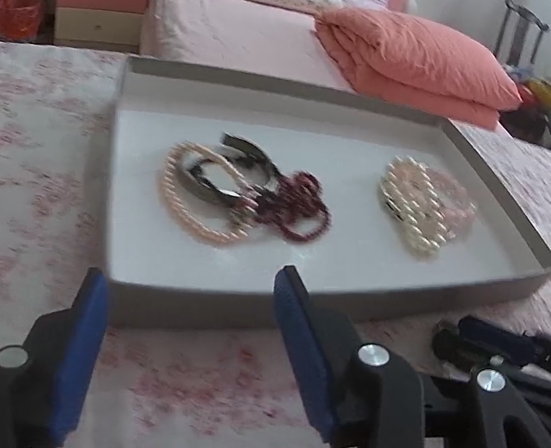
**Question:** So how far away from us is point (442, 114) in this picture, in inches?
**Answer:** 52.7 in

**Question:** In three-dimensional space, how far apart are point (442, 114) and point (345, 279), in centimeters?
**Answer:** 128.8 cm

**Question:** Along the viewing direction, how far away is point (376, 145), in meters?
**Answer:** 0.375 m

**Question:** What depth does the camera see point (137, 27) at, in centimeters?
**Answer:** 171.8 cm

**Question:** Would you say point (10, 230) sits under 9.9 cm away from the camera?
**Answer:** no

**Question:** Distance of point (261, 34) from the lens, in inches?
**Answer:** 53.8 in

